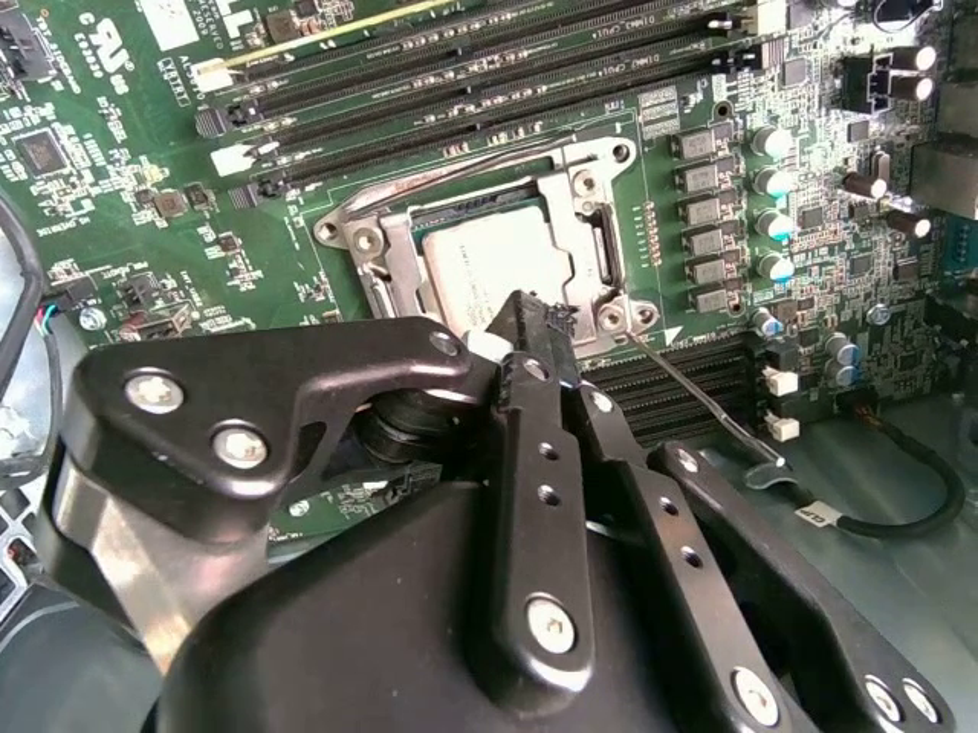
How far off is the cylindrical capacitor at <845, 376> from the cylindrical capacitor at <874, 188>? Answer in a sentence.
The distance is about 6.9 cm.
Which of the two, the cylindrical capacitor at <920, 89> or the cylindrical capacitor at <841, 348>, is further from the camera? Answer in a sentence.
I think the cylindrical capacitor at <841, 348>.
